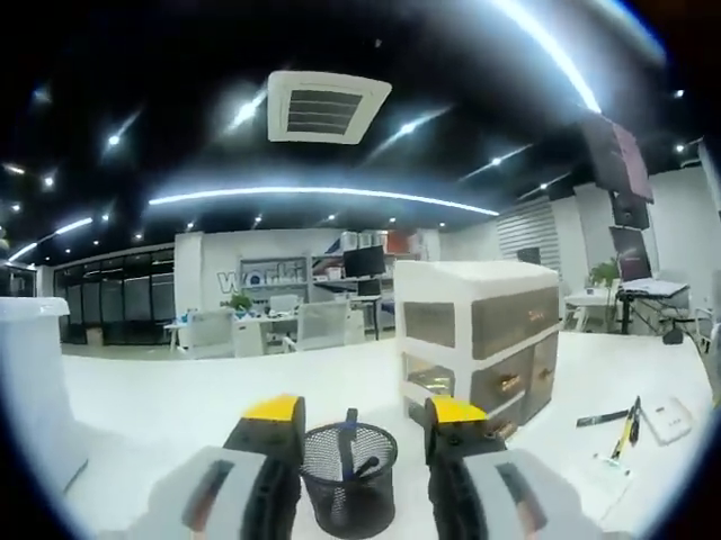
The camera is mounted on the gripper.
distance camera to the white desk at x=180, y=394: 41 centimetres
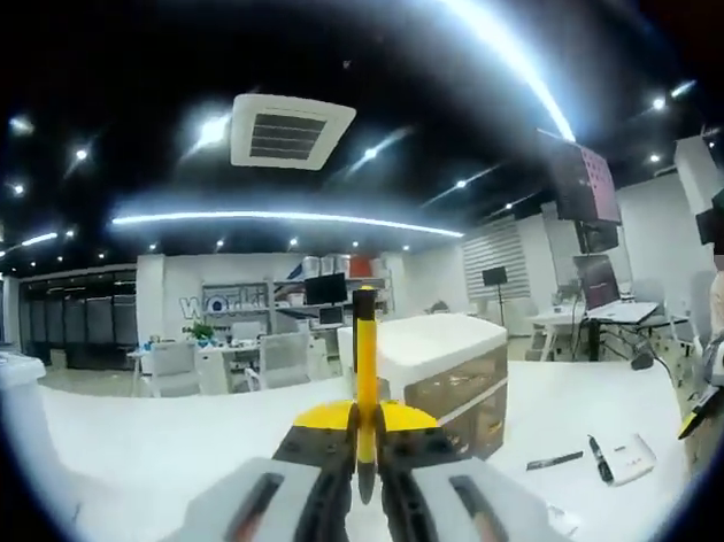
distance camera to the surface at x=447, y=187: 356 centimetres
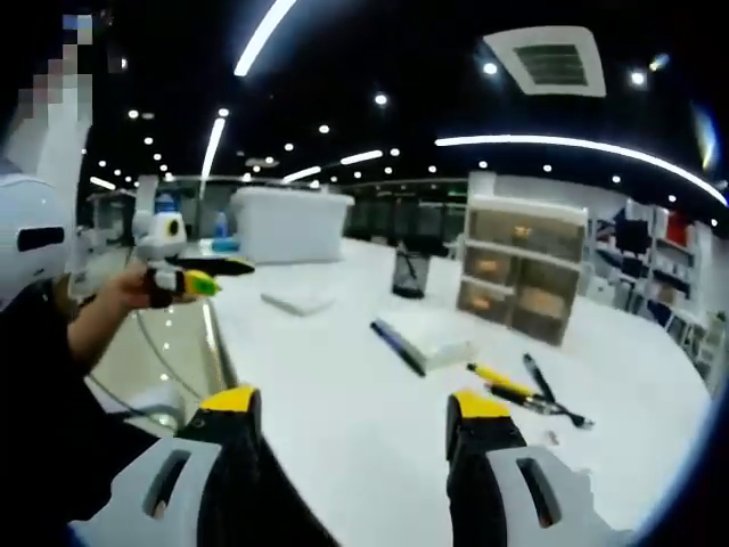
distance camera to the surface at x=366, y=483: 12 centimetres
